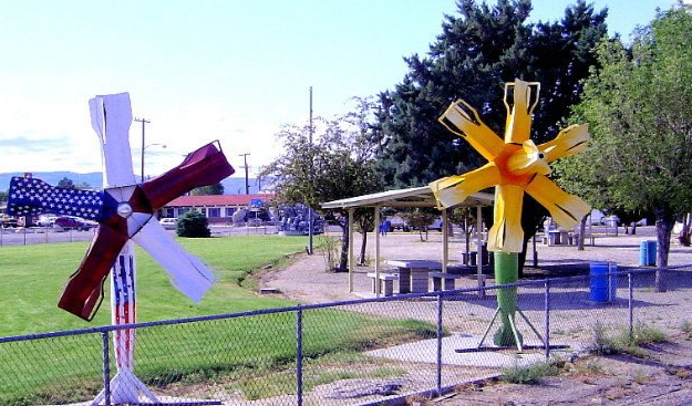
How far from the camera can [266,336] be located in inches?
532

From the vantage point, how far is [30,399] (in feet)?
30.6

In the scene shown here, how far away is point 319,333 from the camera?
13.8m

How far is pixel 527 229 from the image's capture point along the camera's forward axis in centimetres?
2761

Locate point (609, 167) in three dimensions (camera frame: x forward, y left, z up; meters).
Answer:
(21.32, -7.24, 0.97)

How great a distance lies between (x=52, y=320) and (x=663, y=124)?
1595cm

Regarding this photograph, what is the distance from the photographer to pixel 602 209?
24.9 meters

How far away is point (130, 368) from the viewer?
8911mm

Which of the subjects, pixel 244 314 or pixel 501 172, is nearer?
pixel 244 314

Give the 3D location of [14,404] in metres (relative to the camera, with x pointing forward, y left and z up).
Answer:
(9.13, 3.93, -2.39)

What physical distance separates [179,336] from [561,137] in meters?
7.24

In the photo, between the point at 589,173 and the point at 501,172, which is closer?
the point at 501,172

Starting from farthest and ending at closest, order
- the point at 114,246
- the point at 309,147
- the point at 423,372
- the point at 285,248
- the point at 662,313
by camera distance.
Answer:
1. the point at 285,248
2. the point at 309,147
3. the point at 662,313
4. the point at 423,372
5. the point at 114,246

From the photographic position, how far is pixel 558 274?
27964 mm

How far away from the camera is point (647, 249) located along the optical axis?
100 ft

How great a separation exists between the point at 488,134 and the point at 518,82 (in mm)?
1149

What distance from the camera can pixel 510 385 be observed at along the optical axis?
10304 mm

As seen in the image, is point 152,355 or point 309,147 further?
point 309,147

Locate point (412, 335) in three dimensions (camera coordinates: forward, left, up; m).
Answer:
(14.44, -1.24, -2.48)

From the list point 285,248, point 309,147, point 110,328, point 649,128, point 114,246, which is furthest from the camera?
point 285,248

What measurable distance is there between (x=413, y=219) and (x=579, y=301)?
19.5 m

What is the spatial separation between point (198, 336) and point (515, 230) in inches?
223

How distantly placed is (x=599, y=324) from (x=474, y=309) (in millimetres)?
5735
